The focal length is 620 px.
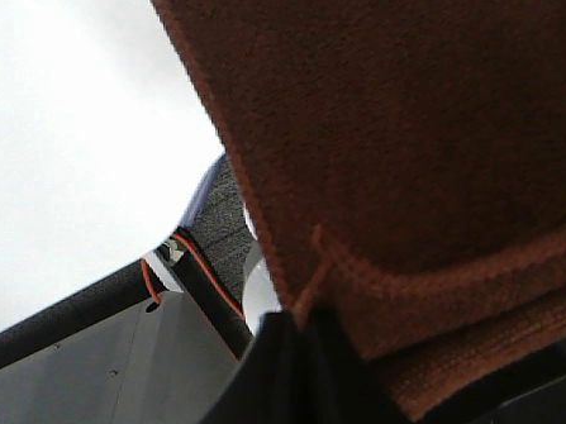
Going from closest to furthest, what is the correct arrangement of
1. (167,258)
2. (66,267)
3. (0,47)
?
(0,47)
(66,267)
(167,258)

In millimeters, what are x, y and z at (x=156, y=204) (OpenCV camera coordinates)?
(-51, -3, 251)

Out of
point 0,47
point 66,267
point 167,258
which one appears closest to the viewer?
point 0,47

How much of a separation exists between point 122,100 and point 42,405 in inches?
27.42

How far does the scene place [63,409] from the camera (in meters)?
0.798

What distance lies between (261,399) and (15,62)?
184 mm

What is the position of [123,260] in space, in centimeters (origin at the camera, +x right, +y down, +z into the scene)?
(-6.6, 2.0, 26.3)

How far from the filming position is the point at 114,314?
103.8 centimetres

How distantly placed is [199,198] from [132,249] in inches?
1.37

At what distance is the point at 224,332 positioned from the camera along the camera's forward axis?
1102 mm

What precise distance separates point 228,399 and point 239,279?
99.4cm

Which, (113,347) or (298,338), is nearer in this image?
(298,338)

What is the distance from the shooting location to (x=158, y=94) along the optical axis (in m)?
0.231

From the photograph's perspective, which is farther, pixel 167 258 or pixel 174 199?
pixel 167 258

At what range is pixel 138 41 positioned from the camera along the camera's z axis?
0.729ft

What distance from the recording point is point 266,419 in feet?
0.267

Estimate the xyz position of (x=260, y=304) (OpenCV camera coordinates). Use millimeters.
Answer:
(-18, 72, 487)

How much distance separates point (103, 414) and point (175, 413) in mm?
87

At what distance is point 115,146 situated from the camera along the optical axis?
24.0cm

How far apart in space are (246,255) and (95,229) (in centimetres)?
80.1

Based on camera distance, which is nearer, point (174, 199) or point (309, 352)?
point (309, 352)

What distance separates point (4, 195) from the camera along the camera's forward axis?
249mm

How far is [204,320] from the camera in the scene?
1.038 m
